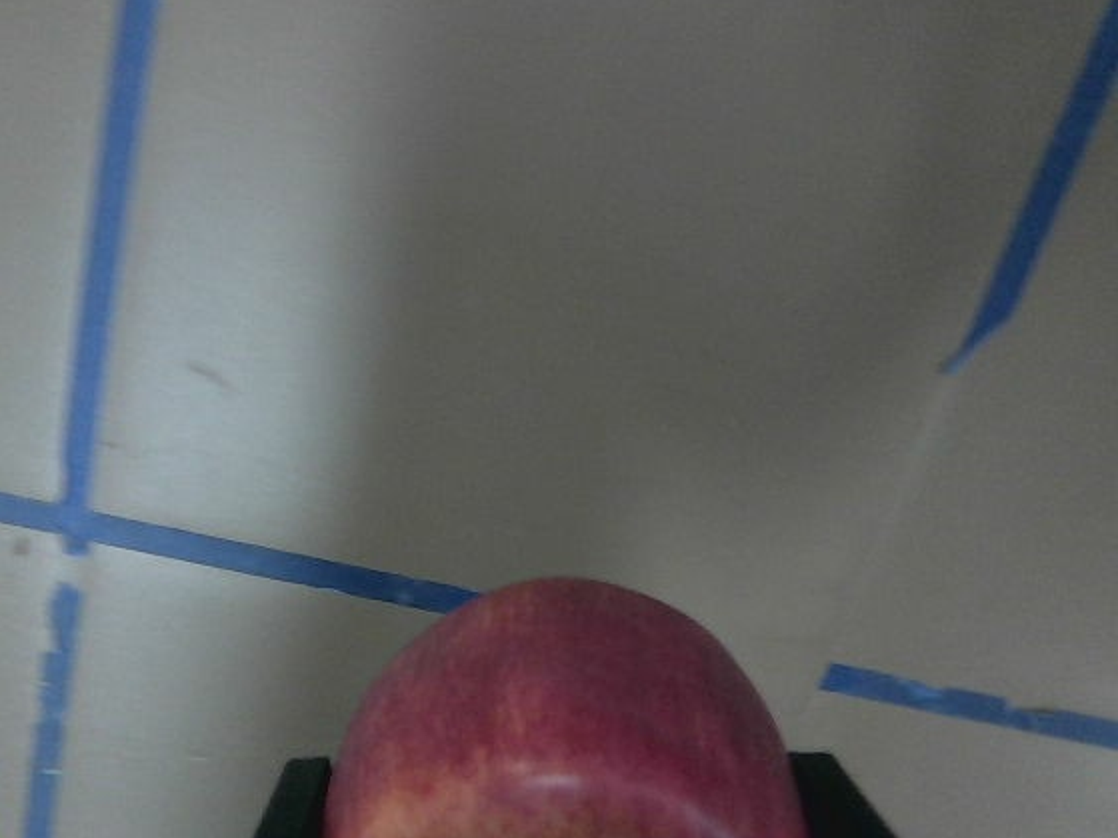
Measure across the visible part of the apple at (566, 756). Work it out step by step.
Real size ~ 6.7 cm
Endpoints: (339, 756), (787, 756)
Apparent size = 787 - 339 = 448 px
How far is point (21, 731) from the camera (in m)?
0.307
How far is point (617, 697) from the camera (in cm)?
12.8
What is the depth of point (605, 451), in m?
0.271
